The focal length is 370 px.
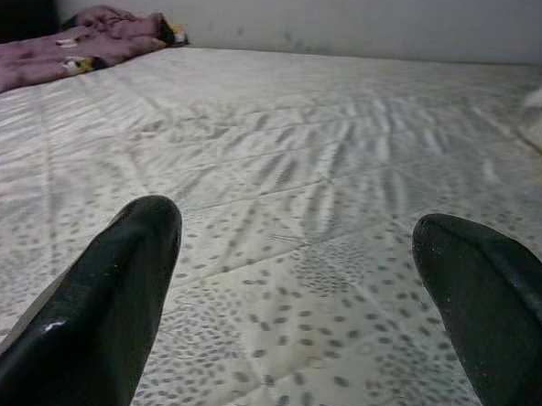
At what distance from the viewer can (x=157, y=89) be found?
2.762 feet

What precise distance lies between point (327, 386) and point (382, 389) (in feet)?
0.104

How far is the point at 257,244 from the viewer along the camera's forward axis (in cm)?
33.2

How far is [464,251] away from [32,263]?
0.333 meters

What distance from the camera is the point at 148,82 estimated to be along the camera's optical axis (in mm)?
898

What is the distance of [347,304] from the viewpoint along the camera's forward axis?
27.0 cm

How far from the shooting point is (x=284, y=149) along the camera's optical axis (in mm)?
532

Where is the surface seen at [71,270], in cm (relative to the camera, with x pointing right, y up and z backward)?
(-3.5, -1.2, -6.6)

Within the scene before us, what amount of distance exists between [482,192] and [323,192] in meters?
0.191

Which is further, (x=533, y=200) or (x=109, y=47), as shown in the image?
(x=109, y=47)

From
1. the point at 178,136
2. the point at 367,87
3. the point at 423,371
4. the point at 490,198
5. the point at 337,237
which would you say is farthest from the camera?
the point at 367,87

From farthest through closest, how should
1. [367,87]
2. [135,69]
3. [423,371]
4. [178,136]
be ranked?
[135,69] > [367,87] > [178,136] > [423,371]

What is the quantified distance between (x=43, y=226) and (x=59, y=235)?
1.07 inches

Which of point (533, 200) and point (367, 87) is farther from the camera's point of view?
point (367, 87)

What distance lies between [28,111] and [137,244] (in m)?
0.761

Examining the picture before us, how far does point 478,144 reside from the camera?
57.4cm

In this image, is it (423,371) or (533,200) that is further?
(533,200)

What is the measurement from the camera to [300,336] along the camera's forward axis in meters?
0.244

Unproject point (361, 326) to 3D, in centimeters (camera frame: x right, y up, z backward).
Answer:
(6.2, -8.5, -25.3)

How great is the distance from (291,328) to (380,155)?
0.339 metres

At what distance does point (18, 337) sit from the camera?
0.184 ft

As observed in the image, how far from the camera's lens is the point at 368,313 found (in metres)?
0.264

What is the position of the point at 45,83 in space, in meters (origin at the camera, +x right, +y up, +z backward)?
(-0.535, 0.284, -0.882)
